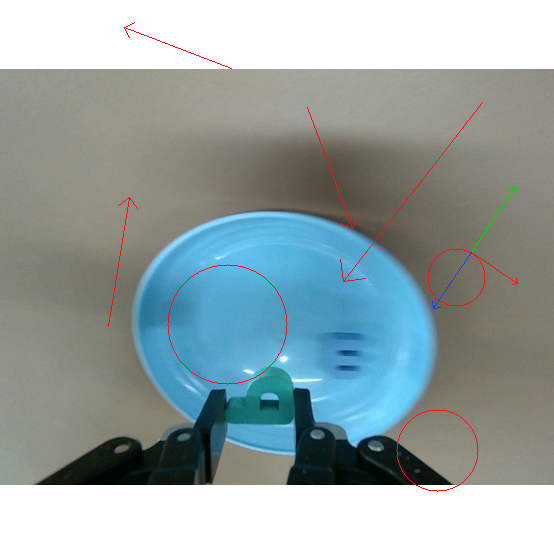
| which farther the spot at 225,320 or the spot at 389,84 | the spot at 225,320 |
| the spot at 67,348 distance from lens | 27.9cm |
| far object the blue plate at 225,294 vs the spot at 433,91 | the blue plate at 225,294 |
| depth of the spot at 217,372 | 25.8cm |
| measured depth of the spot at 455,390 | 24.7cm |
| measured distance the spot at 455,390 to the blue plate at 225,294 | 18.3cm |
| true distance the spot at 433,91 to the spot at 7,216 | 27.7cm |
